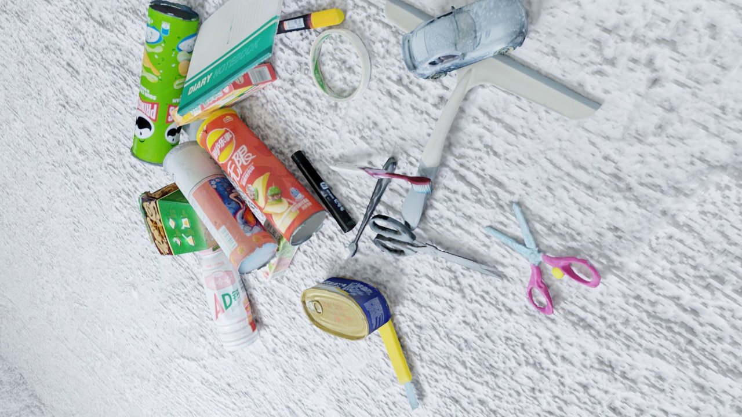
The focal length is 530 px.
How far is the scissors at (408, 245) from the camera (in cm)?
63.7
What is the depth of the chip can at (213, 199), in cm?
78.5
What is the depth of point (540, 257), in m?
0.56
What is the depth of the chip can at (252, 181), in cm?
75.0
